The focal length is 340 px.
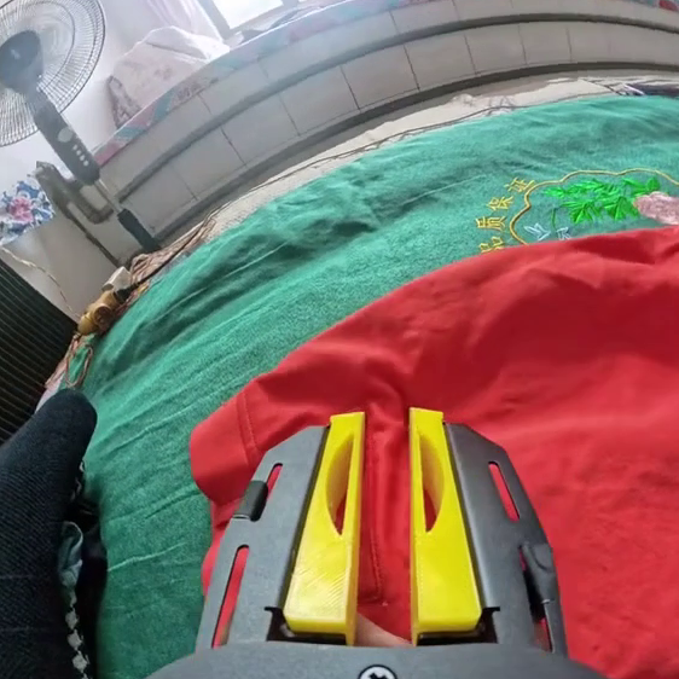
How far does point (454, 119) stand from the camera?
0.537 metres

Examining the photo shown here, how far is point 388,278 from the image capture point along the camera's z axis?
29.0 centimetres

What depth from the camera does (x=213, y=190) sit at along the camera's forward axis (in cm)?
125.9

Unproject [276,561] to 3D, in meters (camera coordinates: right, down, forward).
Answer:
(-0.016, 0.048, 0.064)

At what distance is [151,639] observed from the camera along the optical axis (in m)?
0.173

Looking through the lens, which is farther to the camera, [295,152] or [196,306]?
[295,152]

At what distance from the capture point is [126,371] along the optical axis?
468 mm

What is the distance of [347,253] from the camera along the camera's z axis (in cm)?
36.2

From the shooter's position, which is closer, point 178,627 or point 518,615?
point 518,615

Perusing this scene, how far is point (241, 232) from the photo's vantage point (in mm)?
485

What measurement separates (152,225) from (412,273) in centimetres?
138.9

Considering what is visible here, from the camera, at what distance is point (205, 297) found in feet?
1.439

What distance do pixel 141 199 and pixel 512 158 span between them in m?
1.357

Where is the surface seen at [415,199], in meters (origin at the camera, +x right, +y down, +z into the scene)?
(0.080, -0.161, 0.371)

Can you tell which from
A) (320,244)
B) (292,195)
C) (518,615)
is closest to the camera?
(518,615)

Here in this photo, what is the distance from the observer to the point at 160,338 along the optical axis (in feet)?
1.481

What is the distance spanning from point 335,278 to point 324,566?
0.933 ft

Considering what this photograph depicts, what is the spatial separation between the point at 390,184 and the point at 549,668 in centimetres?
44.2

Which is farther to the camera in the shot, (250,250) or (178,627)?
(250,250)

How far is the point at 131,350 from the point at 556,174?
59.8cm

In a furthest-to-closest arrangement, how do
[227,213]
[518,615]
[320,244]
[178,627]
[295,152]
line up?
1. [295,152]
2. [227,213]
3. [320,244]
4. [178,627]
5. [518,615]

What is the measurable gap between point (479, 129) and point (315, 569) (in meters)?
0.529

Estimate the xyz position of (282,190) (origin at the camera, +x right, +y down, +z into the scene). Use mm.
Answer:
(-108, -274, 604)
